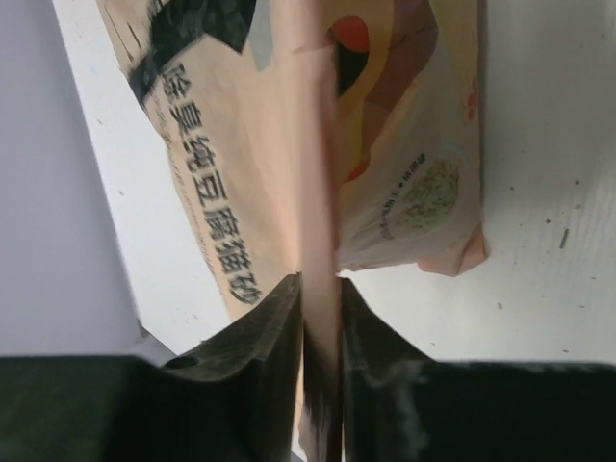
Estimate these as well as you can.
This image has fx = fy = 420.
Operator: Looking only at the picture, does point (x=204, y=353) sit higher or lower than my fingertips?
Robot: lower
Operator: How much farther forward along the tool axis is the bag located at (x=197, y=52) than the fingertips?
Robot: approx. 5.3 centimetres
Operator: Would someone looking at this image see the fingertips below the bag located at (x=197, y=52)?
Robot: yes
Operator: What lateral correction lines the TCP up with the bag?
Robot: left by 4.2 centimetres
